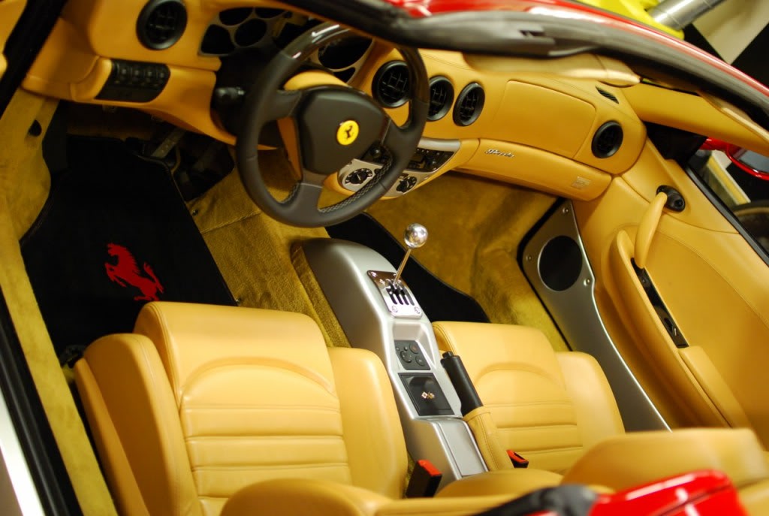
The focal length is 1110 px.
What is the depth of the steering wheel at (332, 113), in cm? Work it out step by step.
Endpoints: (329, 23), (329, 226)
True size ≈ 33.9 cm
Size in the image = 226 - 23 = 203 px
Distance from the camera = focal length · true size / size in the image = 1110 · 33.9 / 203 = 185.4 cm
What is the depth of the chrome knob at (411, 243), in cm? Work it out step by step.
Endpoints: (413, 222), (398, 285)
True size ≈ 12.8 cm
Size in the image = √((413 - 398)² + (285 - 222)²) = 65 px
Distance from the camera = focal length · true size / size in the image = 1110 · 12.8 / 65 = 218.6 cm
